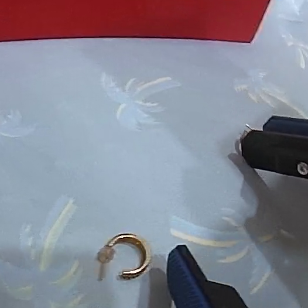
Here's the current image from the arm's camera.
Q1. I want to know how far the pale blue palm-print cloth @ (7, 140) is from the camera. A rough figure will do.
A1. about 15 cm

Q2. I'd like to know which is nearer the camera: pixel (222, 33) or pixel (156, 207).
A2. pixel (156, 207)

Q3. depth of pixel (186, 54)
A rough figure will do.
A3. about 23 cm

